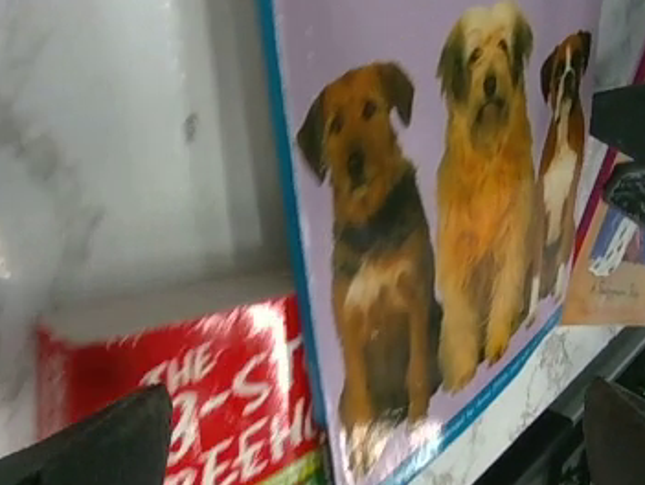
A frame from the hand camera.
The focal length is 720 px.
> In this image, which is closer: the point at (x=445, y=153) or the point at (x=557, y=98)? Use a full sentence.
Of the point at (x=445, y=153) and the point at (x=557, y=98), nearest the camera position is the point at (x=445, y=153).
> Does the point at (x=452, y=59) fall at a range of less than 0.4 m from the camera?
yes
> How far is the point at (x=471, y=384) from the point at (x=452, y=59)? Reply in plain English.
Straight-line distance, the point at (x=471, y=384) to the point at (x=452, y=59): 0.12 m.
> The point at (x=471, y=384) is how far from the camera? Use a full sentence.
The point at (x=471, y=384) has a depth from the camera of 0.25 m.
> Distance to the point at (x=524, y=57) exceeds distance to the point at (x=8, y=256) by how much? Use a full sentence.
The additional distance from the camera to the point at (x=524, y=57), beyond the point at (x=8, y=256), is 0.08 m.
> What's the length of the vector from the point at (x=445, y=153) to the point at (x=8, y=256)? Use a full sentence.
The Euclidean distance from the point at (x=445, y=153) to the point at (x=8, y=256) measures 0.12 m.
